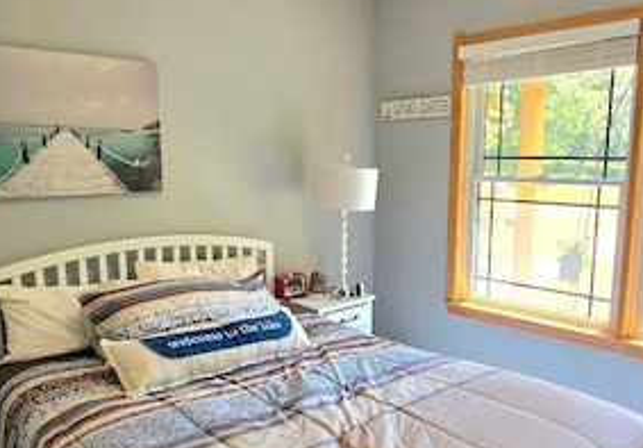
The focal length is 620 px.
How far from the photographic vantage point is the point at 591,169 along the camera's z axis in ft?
10.4

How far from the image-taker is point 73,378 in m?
2.16

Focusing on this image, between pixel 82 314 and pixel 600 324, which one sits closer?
pixel 82 314

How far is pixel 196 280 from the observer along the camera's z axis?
2.67 meters

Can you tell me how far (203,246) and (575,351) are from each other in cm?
198

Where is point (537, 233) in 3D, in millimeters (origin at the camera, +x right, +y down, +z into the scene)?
(1168, 67, 3439)

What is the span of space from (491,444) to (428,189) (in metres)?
2.26

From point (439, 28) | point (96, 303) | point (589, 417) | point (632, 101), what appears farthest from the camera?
point (439, 28)

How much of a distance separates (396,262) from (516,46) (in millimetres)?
1431

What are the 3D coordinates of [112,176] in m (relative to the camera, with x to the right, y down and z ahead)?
(-0.96, -0.21, 2.87)

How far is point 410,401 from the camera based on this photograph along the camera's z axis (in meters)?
1.98

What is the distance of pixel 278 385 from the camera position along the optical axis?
212 cm

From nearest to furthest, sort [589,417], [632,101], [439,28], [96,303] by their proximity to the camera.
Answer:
[589,417] < [96,303] < [632,101] < [439,28]

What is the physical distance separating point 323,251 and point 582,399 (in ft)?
6.68

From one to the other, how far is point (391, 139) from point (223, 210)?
1.24 meters

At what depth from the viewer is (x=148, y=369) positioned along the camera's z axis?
2082mm

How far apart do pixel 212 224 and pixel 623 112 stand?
2.08 metres

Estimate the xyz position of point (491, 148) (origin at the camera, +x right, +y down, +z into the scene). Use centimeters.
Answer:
(95, -40, 358)

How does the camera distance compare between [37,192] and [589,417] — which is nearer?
[589,417]

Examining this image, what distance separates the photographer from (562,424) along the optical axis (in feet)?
5.95

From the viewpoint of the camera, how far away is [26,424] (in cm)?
193

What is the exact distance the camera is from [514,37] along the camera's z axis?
332 cm

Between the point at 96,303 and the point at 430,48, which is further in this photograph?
the point at 430,48
